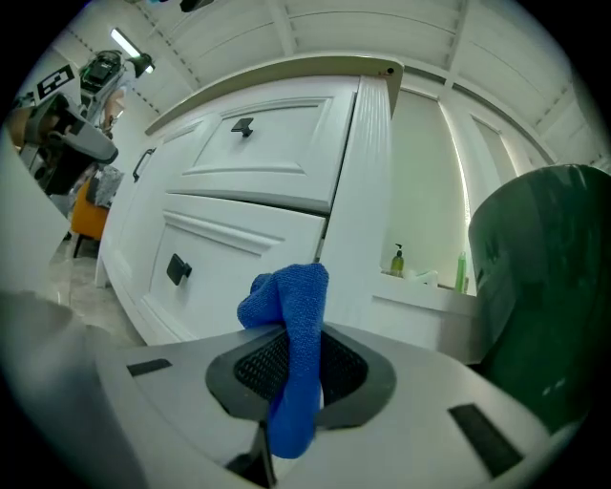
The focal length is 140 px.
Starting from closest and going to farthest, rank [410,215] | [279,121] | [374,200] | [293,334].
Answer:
[293,334] < [374,200] < [279,121] < [410,215]

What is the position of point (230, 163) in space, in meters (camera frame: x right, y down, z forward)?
(-0.102, -0.117, 0.168)

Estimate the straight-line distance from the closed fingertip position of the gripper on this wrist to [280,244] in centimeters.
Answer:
6.2

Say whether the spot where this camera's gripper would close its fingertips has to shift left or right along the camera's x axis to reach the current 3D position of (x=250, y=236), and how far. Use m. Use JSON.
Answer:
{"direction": "left", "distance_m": 0.046}

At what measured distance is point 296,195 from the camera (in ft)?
0.44

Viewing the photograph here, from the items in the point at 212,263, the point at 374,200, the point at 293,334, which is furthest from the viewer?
the point at 212,263

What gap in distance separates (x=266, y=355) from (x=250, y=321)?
4.2cm

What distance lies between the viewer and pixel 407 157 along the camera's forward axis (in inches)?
30.94

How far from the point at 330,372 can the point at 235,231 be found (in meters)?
0.14

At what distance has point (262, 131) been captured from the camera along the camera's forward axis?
6.80 inches

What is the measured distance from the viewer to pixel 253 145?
16.9cm

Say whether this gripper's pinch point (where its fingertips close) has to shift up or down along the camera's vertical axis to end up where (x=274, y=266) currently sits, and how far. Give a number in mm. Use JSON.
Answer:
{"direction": "up", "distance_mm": 37}

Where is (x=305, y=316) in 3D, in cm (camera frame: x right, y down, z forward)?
(0.1, 4.2, 8.4)

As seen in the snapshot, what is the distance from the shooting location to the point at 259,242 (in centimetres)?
13.2

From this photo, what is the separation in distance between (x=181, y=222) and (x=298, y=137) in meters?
0.19

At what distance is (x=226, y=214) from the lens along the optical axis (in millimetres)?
146

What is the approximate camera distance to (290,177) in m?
0.14

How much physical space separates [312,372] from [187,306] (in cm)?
16.6

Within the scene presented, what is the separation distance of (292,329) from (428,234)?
970 millimetres

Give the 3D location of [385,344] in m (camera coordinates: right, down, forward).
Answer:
(0.045, 0.053, 0.066)

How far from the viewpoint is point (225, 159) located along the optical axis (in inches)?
6.89

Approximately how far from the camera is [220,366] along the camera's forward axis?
42 mm

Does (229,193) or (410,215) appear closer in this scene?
(229,193)

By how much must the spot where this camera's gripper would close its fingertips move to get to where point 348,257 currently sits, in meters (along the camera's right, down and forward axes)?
(0.043, -0.046, 0.008)

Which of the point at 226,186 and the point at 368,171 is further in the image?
the point at 226,186

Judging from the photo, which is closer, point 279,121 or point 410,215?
point 279,121

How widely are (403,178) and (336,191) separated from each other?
38.21 inches
